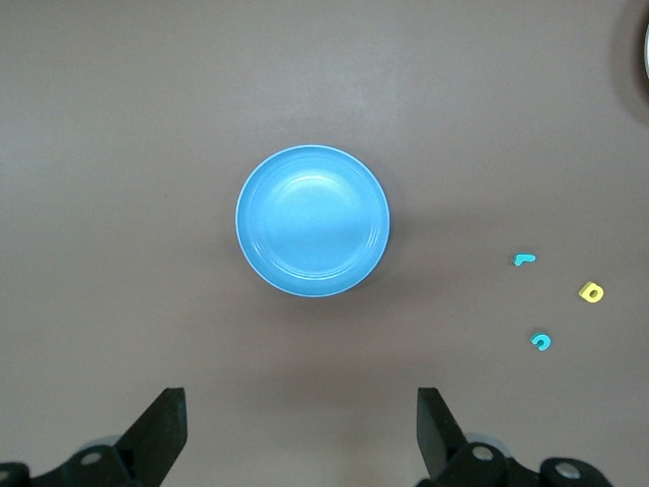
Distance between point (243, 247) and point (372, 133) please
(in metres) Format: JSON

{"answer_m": 0.220}

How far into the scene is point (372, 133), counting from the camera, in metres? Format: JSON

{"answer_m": 0.494}

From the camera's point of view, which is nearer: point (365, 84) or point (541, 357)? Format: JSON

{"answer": "point (365, 84)"}

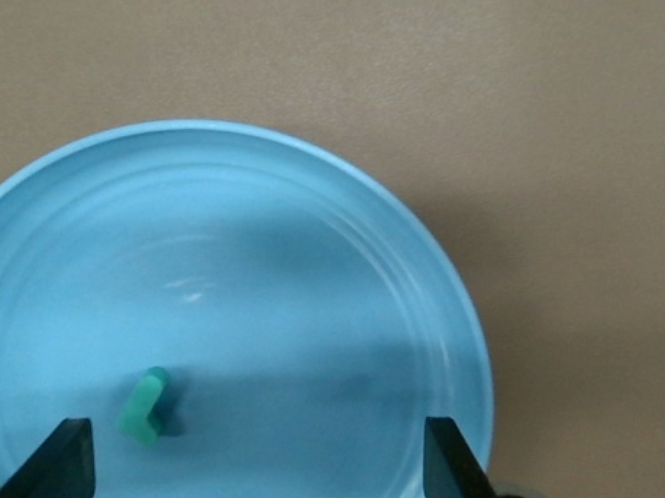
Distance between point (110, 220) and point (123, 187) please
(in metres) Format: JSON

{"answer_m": 0.013}

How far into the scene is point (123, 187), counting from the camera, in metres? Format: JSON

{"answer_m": 0.185}

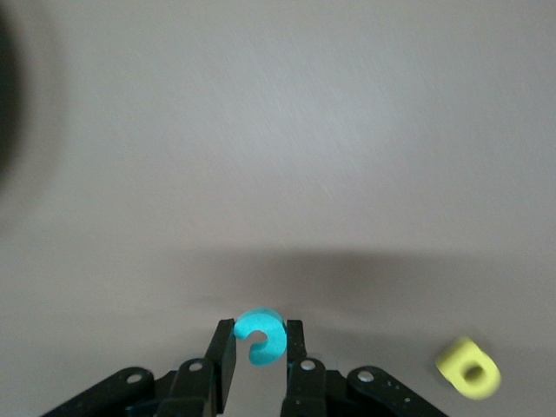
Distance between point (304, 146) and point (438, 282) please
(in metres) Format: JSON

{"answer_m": 0.101}

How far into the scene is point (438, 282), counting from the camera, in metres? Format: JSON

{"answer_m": 0.177}

